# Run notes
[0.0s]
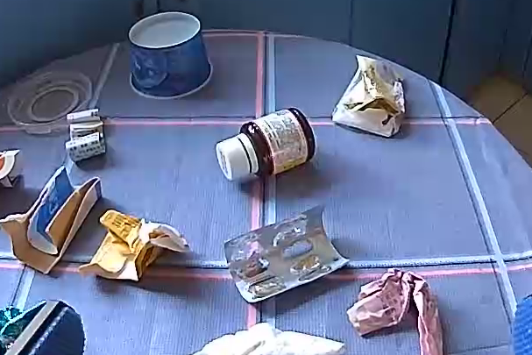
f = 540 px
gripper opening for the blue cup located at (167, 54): 0.07 metres
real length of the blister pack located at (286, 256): 0.07 metres
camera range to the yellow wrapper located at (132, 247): 0.35 metres
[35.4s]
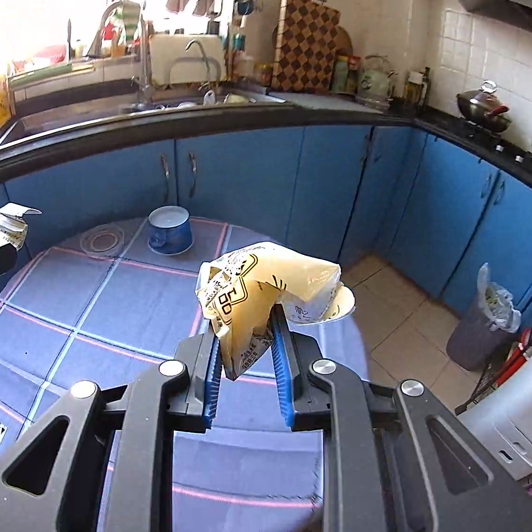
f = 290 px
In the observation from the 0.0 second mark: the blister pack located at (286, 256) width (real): 0.05 metres
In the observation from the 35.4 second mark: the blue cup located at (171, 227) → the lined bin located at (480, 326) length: 1.14 metres
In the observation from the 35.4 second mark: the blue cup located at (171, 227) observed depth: 0.46 metres
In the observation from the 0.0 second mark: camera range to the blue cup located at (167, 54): 0.48 metres
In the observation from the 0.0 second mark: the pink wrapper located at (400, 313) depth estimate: 0.32 metres
